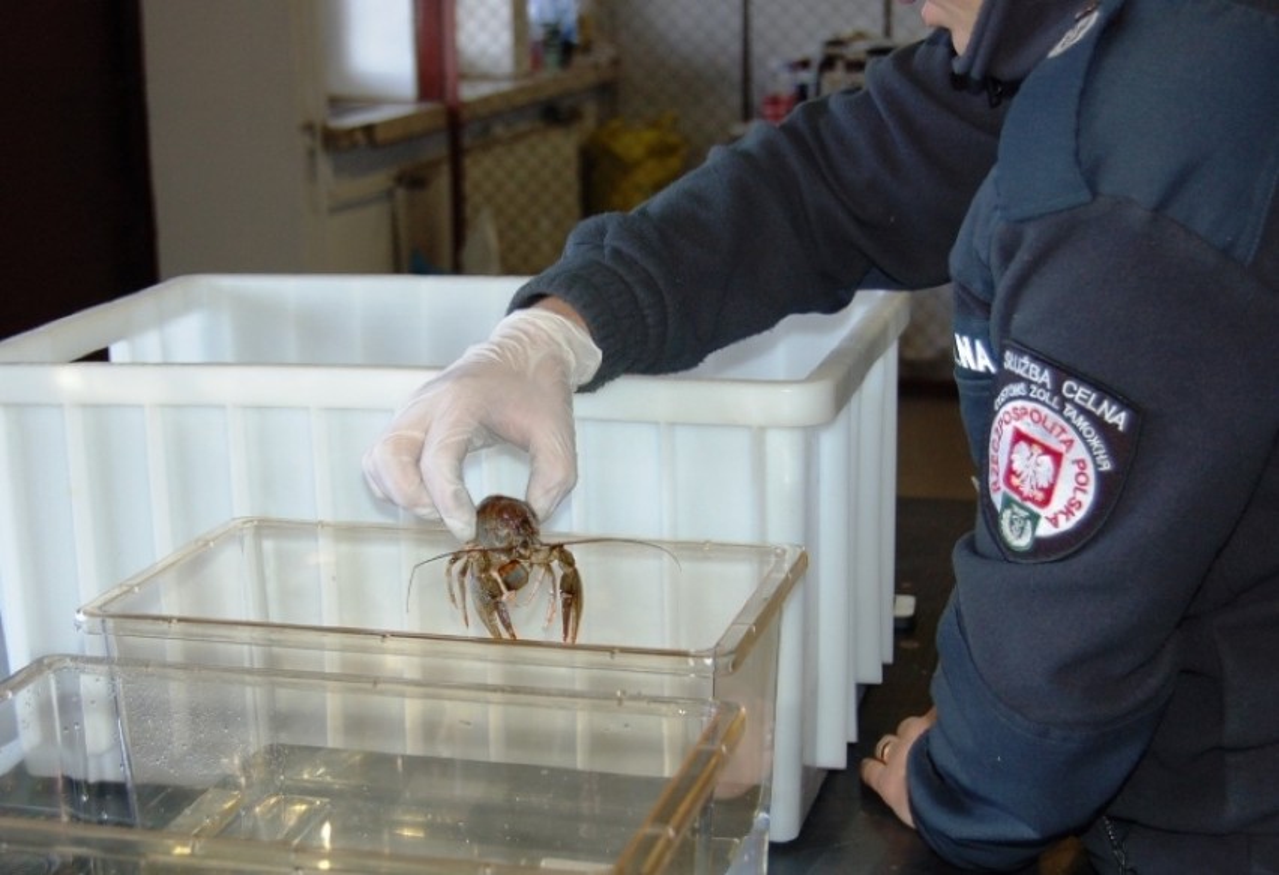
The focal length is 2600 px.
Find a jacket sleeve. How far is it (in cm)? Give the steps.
Position in the image: (782, 219)
Edge pixels: (512, 305), (999, 111)
Apparent size = sqrt((999 - 512)**2 + (305 - 111)**2) = 524 px
Actual size ~ 34.8 cm
Depth = focal length * actual size / apparent size = 2600 * 34.8 / 524 = 172.7 cm
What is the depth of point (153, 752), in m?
1.388
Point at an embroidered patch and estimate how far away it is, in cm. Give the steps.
Position in the image: (1053, 457)
Edge pixels: (1050, 559), (1056, 365)
Apparent size = sqrt((1056 - 1050)**2 + (559 - 365)**2) = 194 px
Actual size ~ 9.7 cm
Depth = focal length * actual size / apparent size = 2600 * 9.7 / 194 = 130.0 cm
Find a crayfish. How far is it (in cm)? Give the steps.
Position in the image: (514, 568)
Edge pixels: (421, 562), (676, 562)
Apparent size = 676 - 421 = 255 px
Actual size ~ 14.5 cm
Depth = focal length * actual size / apparent size = 2600 * 14.5 / 255 = 147.8 cm
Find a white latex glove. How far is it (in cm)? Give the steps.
Position in the image: (490, 416)
Edge pixels: (391, 500), (589, 335)
Apparent size = sqrt((589 - 391)**2 + (500 - 335)**2) = 258 px
Actual size ~ 14.7 cm
Depth = focal length * actual size / apparent size = 2600 * 14.7 / 258 = 148.1 cm
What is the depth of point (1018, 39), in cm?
134.6
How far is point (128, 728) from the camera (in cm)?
137.6
